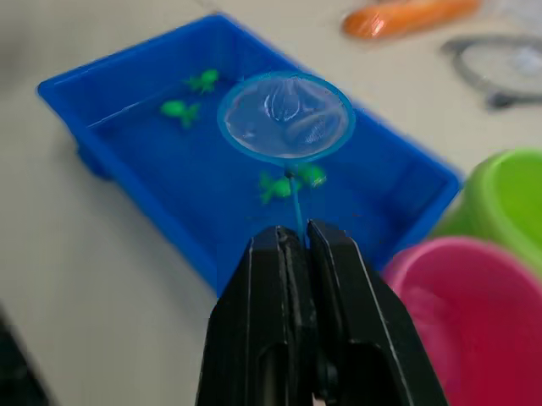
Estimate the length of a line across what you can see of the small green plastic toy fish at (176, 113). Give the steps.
True size ≈ 3.8 cm
Edge pixels: (161, 111), (197, 116)
Size in the image = √((197 − 161)² + (116 − 111)²) = 36 px
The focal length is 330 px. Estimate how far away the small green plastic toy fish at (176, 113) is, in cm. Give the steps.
Depth = focal length × true size / size in the image = 330 × 3.8 / 36 = 34.8 cm
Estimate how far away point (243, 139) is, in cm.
17.6
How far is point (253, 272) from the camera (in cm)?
6.7
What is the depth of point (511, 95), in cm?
43.2
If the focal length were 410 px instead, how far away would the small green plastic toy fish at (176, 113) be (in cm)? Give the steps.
Depth = focal length × true size / size in the image = 410 × 3.8 / 36 = 43.3 cm
